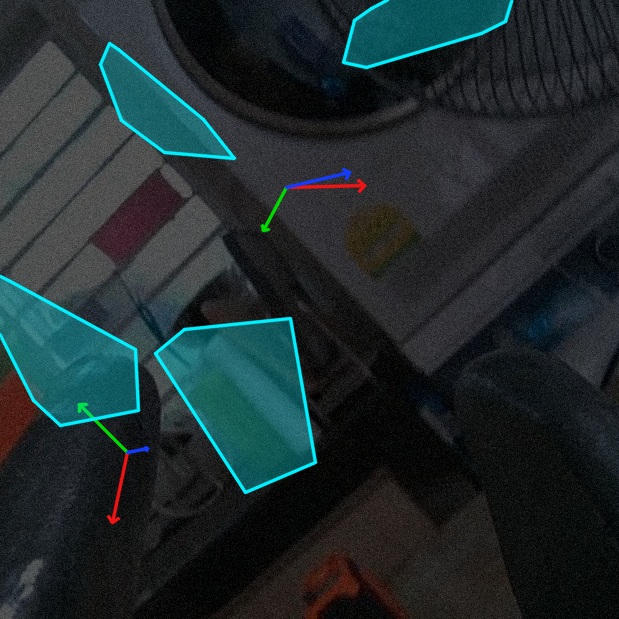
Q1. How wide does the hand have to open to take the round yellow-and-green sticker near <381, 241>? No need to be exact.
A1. Roughly 3 inches

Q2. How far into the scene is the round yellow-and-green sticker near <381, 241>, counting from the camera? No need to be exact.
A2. Roughly 34 inches

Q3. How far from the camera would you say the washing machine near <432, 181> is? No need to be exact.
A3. Roughly 33 inches

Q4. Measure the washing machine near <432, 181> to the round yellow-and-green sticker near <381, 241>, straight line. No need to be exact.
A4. Roughly 4 inches

